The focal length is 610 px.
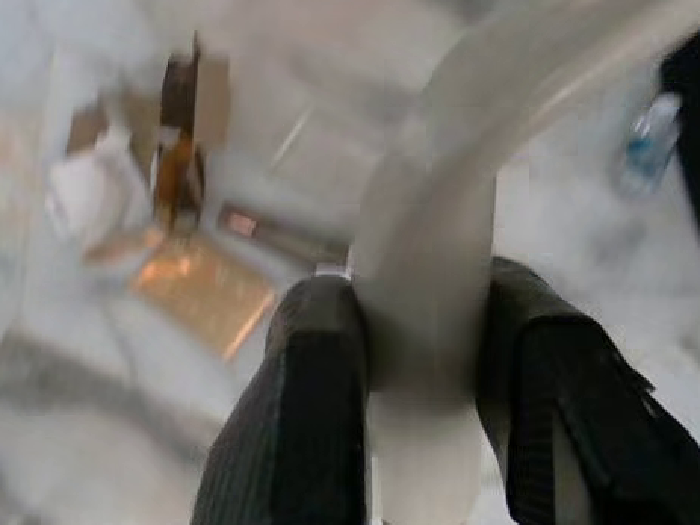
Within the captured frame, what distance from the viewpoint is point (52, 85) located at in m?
0.728

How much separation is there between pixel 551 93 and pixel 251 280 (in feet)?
2.072

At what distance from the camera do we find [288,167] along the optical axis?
0.731 meters

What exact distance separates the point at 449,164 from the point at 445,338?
2.6 centimetres

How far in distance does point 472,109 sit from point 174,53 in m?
0.773

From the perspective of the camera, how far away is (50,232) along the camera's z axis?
0.687 metres

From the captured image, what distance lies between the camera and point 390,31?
2.700ft

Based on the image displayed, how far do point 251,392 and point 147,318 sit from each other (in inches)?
25.53

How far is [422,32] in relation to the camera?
0.827 metres

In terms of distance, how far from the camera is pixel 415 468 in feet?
0.334

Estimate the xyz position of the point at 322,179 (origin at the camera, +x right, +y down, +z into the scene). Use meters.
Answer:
(-0.033, -0.101, 0.731)

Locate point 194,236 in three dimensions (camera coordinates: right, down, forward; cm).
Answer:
(-17.8, -3.0, 68.8)

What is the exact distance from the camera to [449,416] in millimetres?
94

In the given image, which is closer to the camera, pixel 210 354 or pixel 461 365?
pixel 461 365

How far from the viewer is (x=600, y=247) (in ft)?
2.468

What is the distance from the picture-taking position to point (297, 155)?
2.421ft

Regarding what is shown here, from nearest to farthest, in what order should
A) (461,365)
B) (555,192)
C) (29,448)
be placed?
(461,365), (29,448), (555,192)

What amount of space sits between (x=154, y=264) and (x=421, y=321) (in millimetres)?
640

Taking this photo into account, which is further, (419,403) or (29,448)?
(29,448)

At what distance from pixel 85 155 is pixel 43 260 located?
0.132 m

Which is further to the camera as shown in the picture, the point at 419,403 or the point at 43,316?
the point at 43,316

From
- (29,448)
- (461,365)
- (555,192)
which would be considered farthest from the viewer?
(555,192)

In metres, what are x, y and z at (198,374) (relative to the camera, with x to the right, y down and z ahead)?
(-0.167, 0.123, 0.665)
